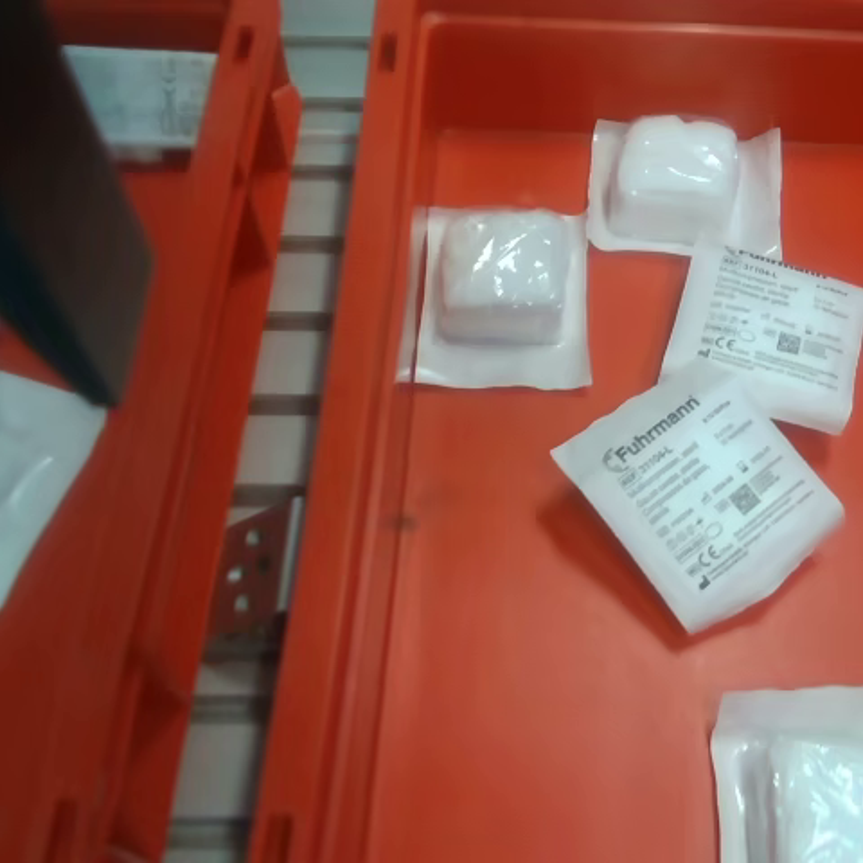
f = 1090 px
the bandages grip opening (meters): 0.07
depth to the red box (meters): 0.38
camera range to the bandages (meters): 0.38
